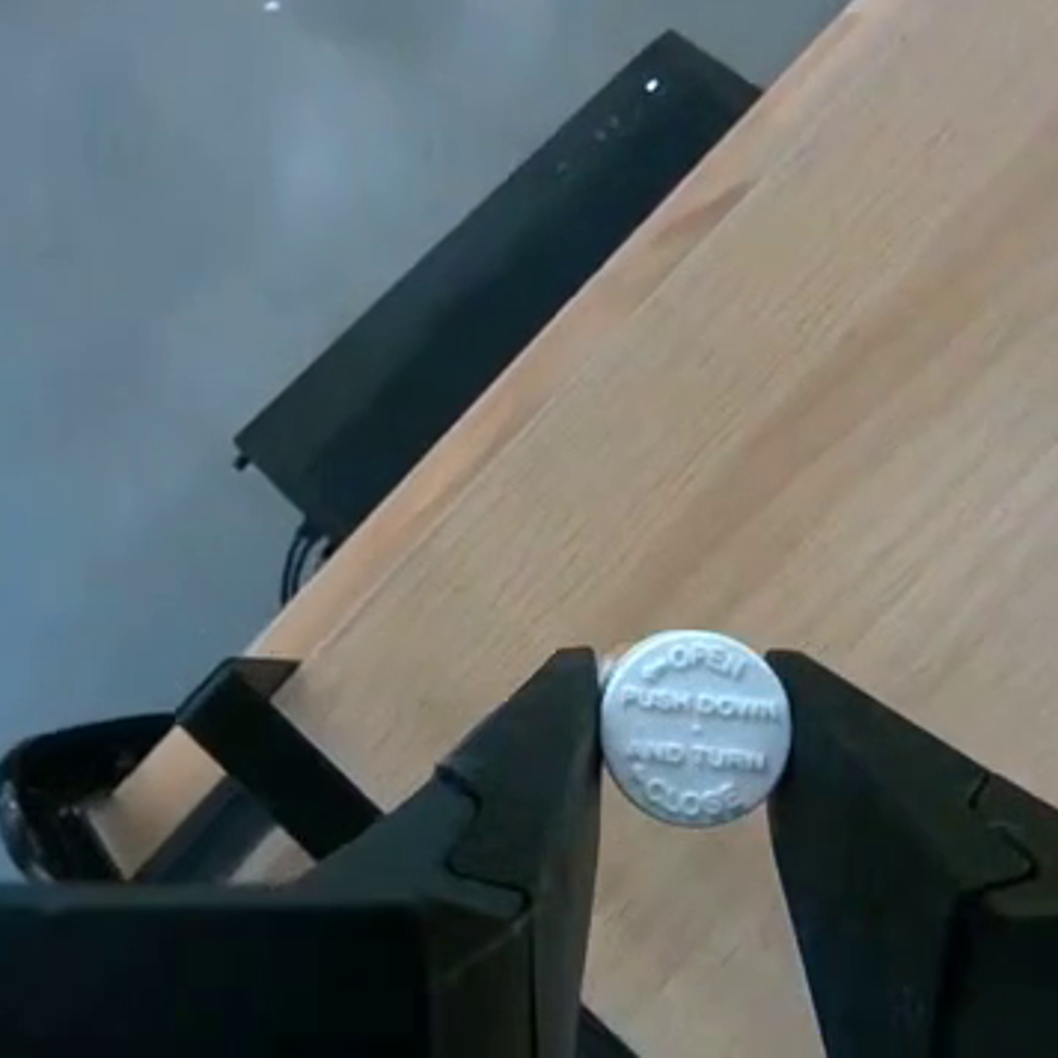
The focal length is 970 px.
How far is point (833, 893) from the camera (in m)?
0.082
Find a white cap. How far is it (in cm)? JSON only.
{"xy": [693, 687], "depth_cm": 9.1}
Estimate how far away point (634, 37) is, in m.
1.254
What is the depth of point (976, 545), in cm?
17.3
